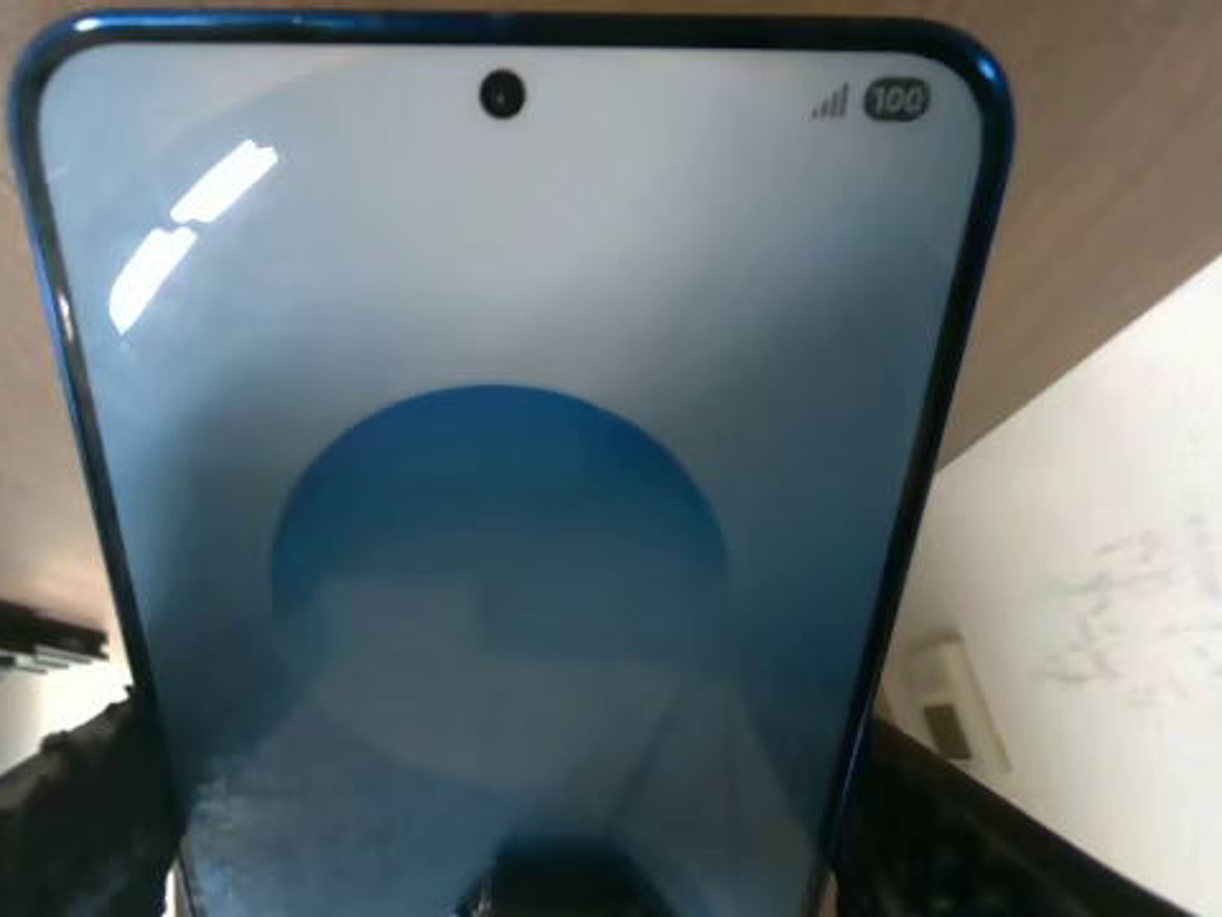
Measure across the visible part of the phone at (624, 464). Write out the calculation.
True size: about 7.8 cm
Edge pixels: (85, 464), (933, 464)
Size in pixels = 933 - 85 = 848 px
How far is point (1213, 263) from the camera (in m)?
0.424
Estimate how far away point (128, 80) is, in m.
0.063
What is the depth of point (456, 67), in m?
0.062
